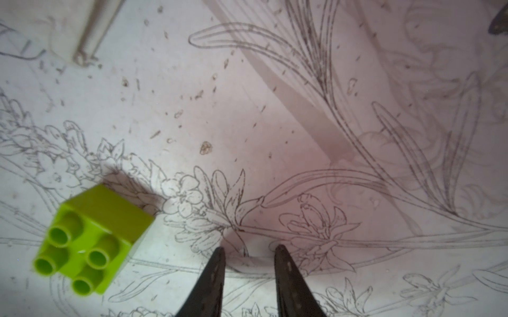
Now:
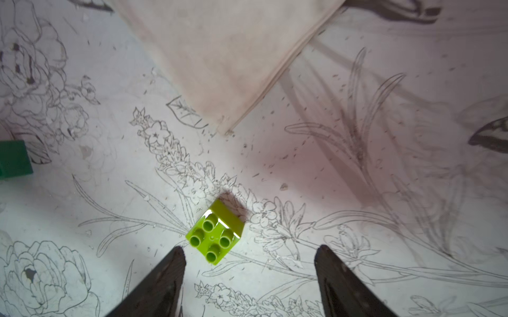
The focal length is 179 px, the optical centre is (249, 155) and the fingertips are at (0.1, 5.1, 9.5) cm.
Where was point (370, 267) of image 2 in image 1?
[348, 248]
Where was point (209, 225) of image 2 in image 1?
[63, 234]
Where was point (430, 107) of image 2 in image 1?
out of view
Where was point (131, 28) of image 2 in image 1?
out of view
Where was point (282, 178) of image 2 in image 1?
[200, 133]
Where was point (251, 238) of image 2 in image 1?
[170, 236]
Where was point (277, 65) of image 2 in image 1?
out of view
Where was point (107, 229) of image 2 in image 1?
out of view
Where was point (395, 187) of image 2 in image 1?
[378, 123]
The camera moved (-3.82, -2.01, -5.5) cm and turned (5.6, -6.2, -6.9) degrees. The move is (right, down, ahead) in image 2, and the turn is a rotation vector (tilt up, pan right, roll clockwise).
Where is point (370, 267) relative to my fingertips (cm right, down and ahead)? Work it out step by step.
Same point in image 1: (348, 248)
Lens distortion: small, but non-square pixels can throw off triangulation
Estimated depth ≈ 13.9 cm
Right of the camera ≈ 9.4 cm
Down from the camera ≈ 8.2 cm
Offset = (right, down, depth) − fingertips = (9.4, 8.2, 13.9) − (0.1, 5.1, 9.5) = (9.3, 3.1, 4.4) cm
Between the fingers? no
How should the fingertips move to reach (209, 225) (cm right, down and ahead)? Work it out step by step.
Same point in image 1: (63, 234)
Lens distortion: small
With the camera's turn undone = (63, 234) rotated by (-5.6, 6.2, 6.9) degrees = (85, 226)
Shift in x = 85 − 209 = -124 px
Pixels from centre = 85 − 249 = -164 px
Depth = (focal length × move right − pixels from centre × move ahead) ÷ shift = (179 × (-3.82) − (-164) × (-5.5)) ÷ (-124) = (-683.78 − 902) ÷ (-124) = -1585.78 ÷ (-124) = 12.8 cm
Right of the camera ≈ -2.8 cm
Down from the camera ≈ 4.7 cm
Offset = (right, down, depth) − fingertips = (-2.8, 4.7, 12.8) − (0.1, 5.1, 9.5) = (-2.9, -0.4, 3.3) cm
Between the fingers? no
